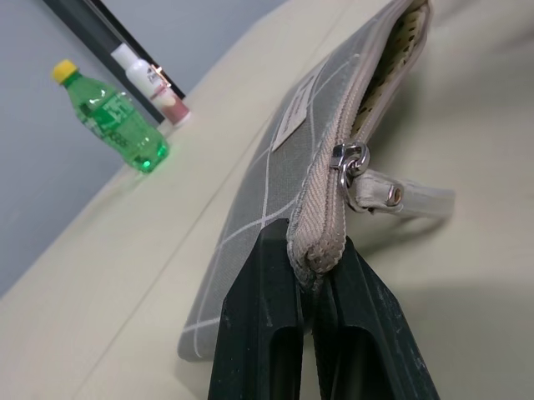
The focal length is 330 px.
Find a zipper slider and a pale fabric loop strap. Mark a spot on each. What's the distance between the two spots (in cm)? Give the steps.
Zipper slider: pixel (351, 157), depth ≈ 8.4 cm
Pale fabric loop strap: pixel (418, 200), depth ≈ 10.1 cm
Difference in the image plane ≈ 2.7 cm
Depth difference = 10.1 - 8.4 = 1.7 cm
Distance = √(difference in the image plane² + depth difference²) = √(2.7² + 1.7²) = 3.2 cm
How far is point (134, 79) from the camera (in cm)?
50.6
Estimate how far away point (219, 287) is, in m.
0.14
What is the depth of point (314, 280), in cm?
6.9
